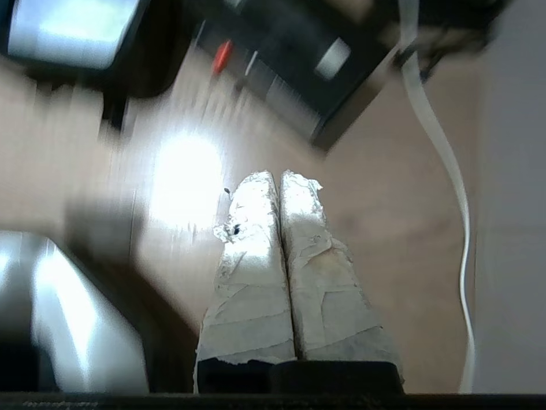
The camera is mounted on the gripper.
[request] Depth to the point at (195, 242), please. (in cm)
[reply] 64.7 centimetres
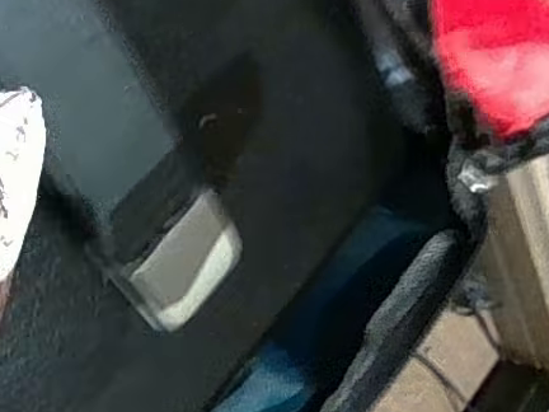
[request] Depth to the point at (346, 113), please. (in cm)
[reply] 24.0 centimetres
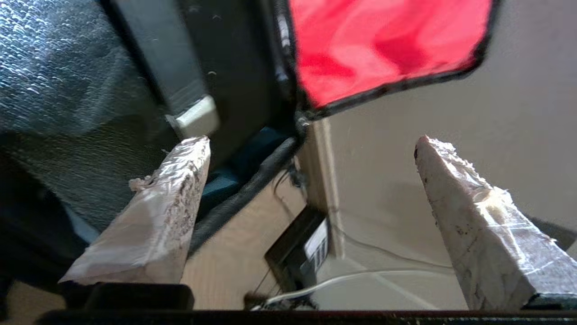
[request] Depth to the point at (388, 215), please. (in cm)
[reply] 54.7 centimetres
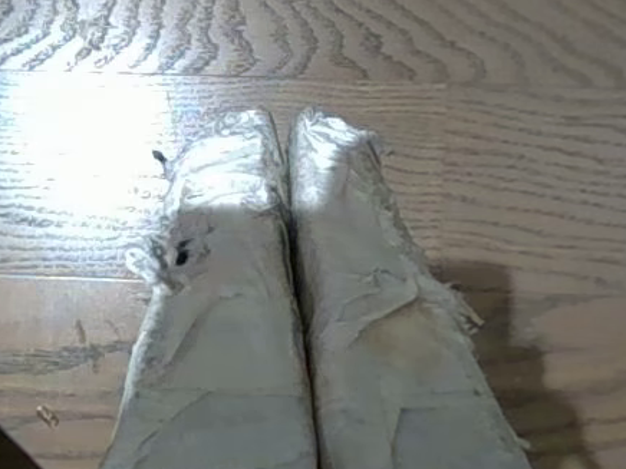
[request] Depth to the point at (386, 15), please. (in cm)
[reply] 59.8 centimetres
